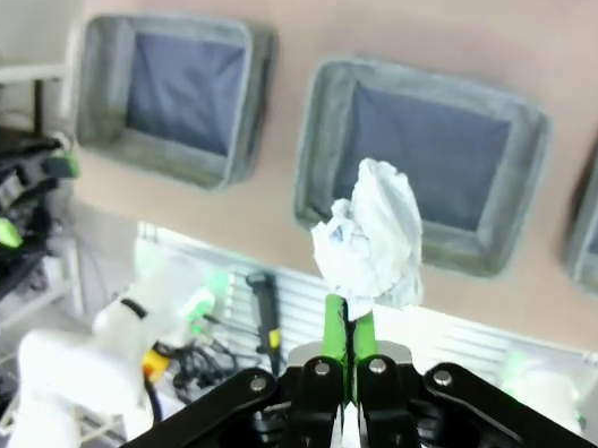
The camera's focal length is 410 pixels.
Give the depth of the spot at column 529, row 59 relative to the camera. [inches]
17.2 in
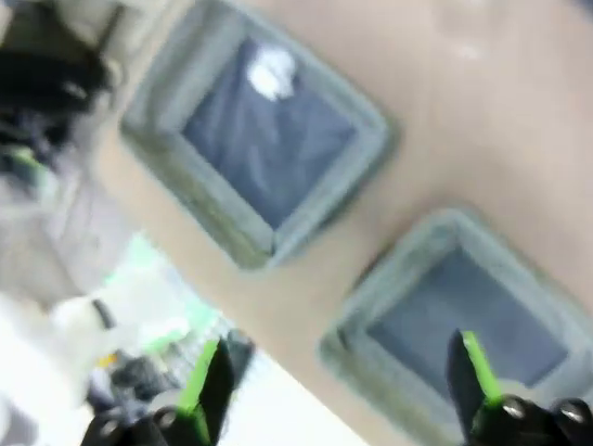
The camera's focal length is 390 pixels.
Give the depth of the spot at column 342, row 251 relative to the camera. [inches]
18.4 in
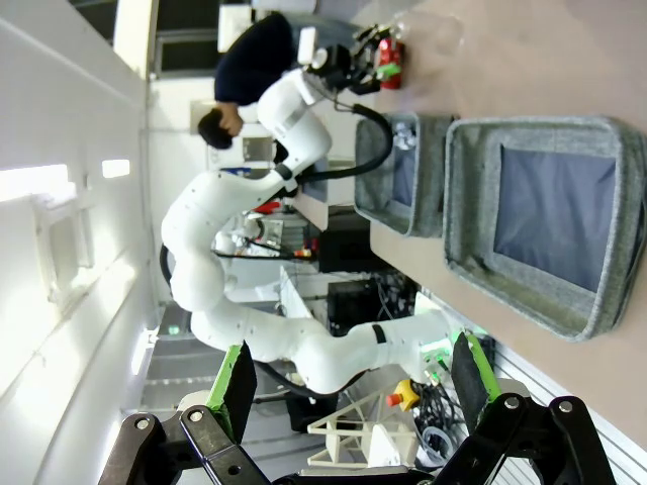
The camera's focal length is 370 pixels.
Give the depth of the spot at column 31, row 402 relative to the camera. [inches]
63.9 in
